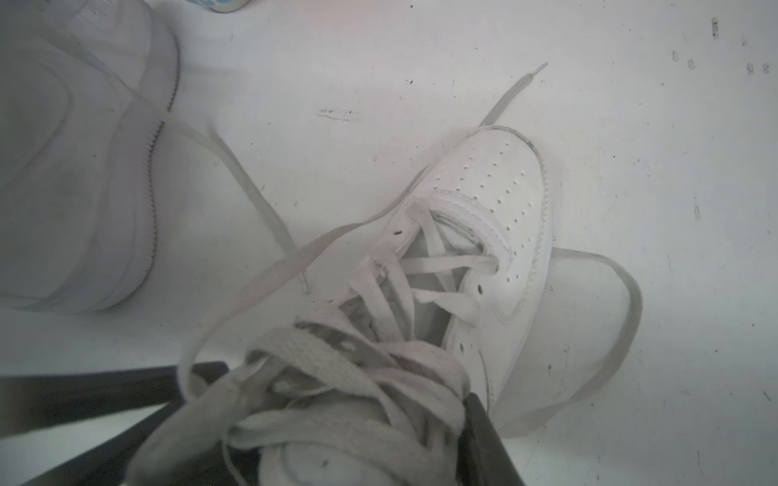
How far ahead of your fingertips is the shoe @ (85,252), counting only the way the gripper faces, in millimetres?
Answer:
Looks like 103 mm.
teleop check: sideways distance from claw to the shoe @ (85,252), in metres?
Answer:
0.220 m left.
